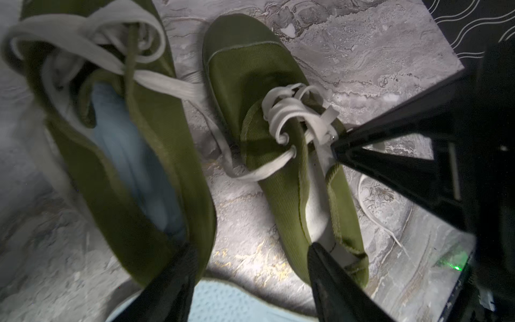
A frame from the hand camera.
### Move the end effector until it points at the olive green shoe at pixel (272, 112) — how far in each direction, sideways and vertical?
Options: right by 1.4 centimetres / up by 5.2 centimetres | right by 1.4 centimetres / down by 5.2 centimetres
right by 1.4 centimetres / up by 5.2 centimetres

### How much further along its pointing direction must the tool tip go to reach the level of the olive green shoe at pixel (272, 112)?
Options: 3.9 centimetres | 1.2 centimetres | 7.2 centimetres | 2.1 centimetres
7.2 centimetres

